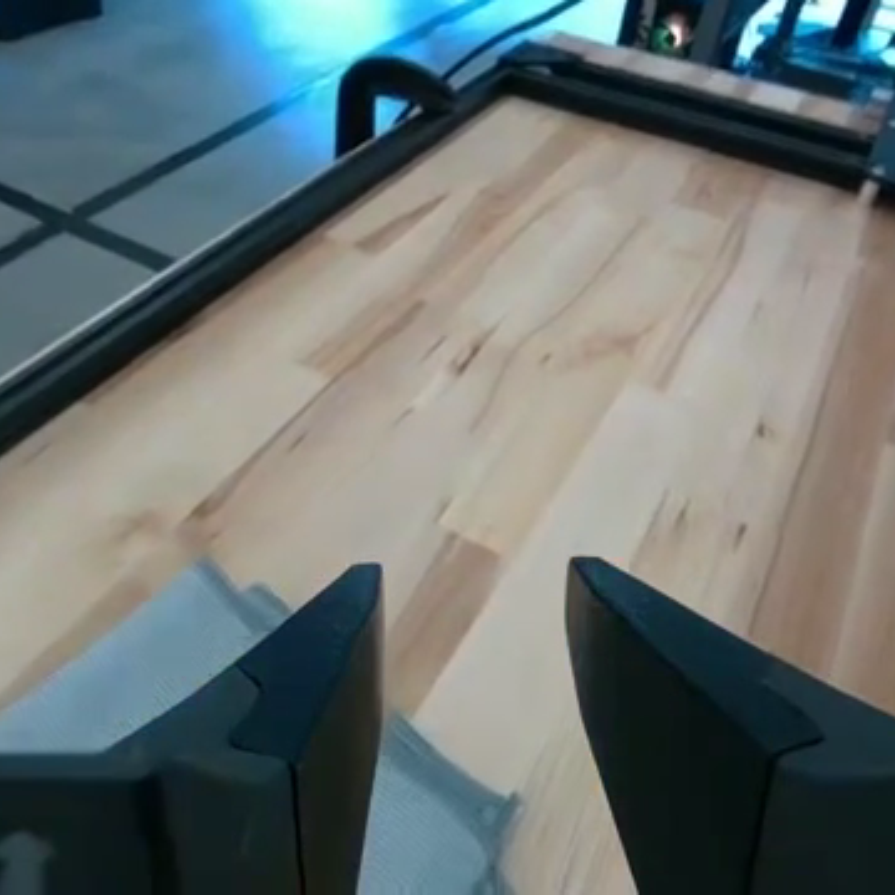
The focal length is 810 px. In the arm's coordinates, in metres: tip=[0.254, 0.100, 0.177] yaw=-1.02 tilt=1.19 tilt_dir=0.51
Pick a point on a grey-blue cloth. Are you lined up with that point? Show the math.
Grey-blue cloth: pixel (133, 684)
Going straight down, the gripper lands: below the image
Gap right in the image ≈ -0.087 m
Gap up in the image ≈ 0.083 m
Image right, in the arm's axes = (cos(yaw), sin(yaw)) = (cos(-1.02), sin(-1.02)) = (0.523, -0.852)
Image up, in the arm's axes = (-sin(yaw), cos(yaw)) = (0.852, 0.523)
Move = gap right × image right + gap up × image up = -0.087 × (0.523, -0.852) + 0.083 × (0.852, 0.523) = (0.025, 0.118) m
Target = tip + move = (0.254, 0.100) + (0.025, 0.118) = (0.279, 0.218) m
Distance to move = √(0.025² + 0.118²) = 0.121 m
Lined up (within 0.02 m)? 0.121 ≥ 0.02, so no
